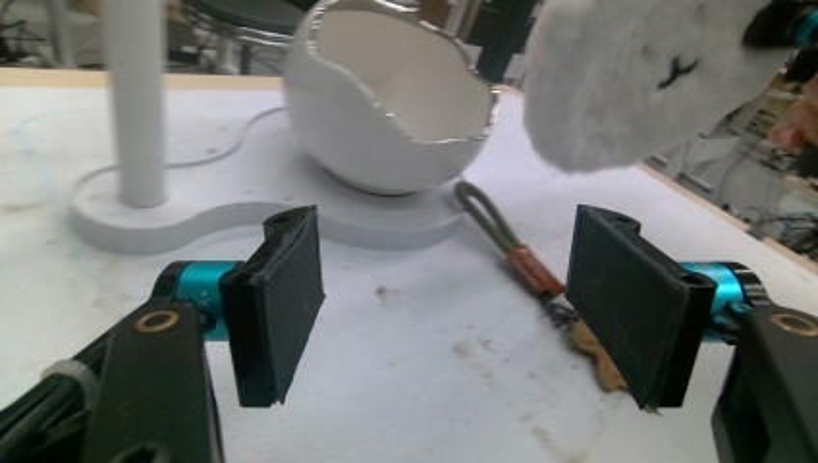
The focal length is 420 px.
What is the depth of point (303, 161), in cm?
28.5
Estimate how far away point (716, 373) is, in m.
0.266
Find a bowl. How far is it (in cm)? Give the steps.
Location: (396, 137)
Edge pixels: (298, 32), (467, 163)
Span in the image = sqrt((467 - 298)^2 + (163 - 32)^2) = 214 px
Real span: about 12.2 cm
Depth = focal length * real span / span in the image = 420 * 12.2 / 214 = 23.9 cm
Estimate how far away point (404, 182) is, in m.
0.253
